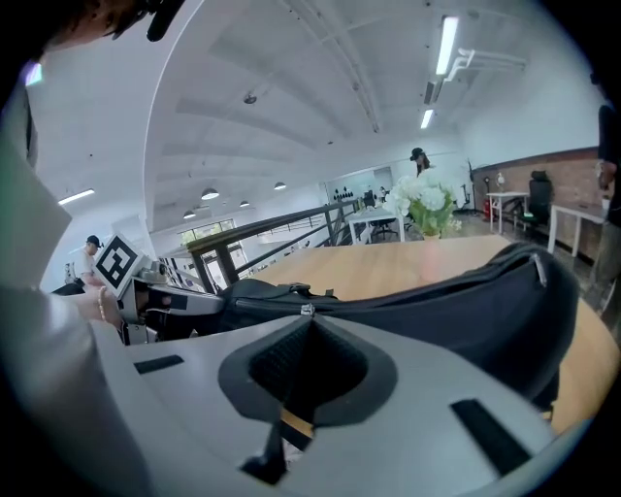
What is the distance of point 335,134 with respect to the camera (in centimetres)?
454.7

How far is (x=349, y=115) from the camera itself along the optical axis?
352.2 centimetres

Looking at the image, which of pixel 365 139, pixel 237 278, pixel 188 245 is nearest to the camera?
pixel 188 245

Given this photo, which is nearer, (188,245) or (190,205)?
(188,245)

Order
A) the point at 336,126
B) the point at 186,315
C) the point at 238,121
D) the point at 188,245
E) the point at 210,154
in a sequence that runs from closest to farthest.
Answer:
the point at 186,315 < the point at 188,245 < the point at 238,121 < the point at 210,154 < the point at 336,126

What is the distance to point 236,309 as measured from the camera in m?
0.171

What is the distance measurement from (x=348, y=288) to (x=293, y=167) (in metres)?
6.135

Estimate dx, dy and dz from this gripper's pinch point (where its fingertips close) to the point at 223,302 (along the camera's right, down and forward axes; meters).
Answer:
(-0.118, 0.028, 0.074)

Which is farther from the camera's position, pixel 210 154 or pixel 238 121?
pixel 210 154

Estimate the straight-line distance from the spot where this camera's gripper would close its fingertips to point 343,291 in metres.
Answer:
0.338

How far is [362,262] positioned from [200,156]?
5170 mm

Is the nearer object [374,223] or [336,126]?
[374,223]

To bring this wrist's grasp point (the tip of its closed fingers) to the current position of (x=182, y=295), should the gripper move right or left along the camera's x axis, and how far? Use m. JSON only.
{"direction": "left", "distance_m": 0.158}

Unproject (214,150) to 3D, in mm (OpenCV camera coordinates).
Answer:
(-2918, -2814, 3454)

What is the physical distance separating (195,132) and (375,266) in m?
4.580

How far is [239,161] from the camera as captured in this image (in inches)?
178.58

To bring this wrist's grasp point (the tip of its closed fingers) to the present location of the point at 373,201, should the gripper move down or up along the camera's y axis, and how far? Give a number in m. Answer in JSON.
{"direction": "up", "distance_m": 1.106}

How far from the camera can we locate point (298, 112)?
3.075m

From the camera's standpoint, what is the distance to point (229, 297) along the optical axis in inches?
7.48

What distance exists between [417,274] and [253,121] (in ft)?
15.149

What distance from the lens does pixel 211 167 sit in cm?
407.7

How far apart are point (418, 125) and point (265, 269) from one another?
6303 mm

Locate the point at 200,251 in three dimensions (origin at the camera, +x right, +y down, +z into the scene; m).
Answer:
(-0.556, 0.035, 0.622)

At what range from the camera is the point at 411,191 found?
9.94 inches

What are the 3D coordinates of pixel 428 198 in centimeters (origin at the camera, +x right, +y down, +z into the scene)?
(21.5, -8.6, 22.3)

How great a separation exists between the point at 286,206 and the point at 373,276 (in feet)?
19.265

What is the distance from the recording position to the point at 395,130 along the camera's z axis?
4.044 m
